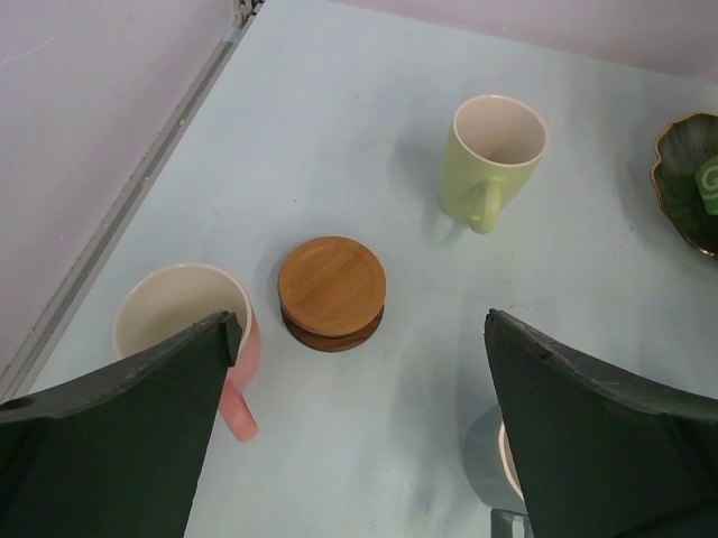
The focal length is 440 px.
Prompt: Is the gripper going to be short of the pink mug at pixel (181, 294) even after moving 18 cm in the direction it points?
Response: no

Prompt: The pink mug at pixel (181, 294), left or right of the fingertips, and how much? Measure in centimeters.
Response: left 12.2 cm

